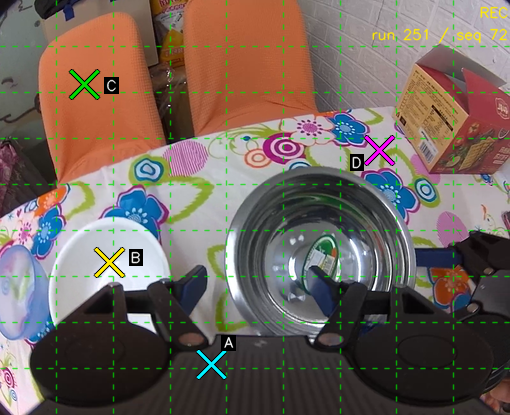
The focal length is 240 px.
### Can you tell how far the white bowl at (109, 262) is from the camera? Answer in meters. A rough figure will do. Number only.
0.18

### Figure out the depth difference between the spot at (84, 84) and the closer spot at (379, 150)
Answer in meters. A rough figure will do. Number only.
0.14

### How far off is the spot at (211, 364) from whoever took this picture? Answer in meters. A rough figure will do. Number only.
0.05

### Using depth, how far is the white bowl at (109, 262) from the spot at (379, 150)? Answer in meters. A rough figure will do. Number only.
0.34

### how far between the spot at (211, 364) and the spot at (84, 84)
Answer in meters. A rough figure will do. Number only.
0.71

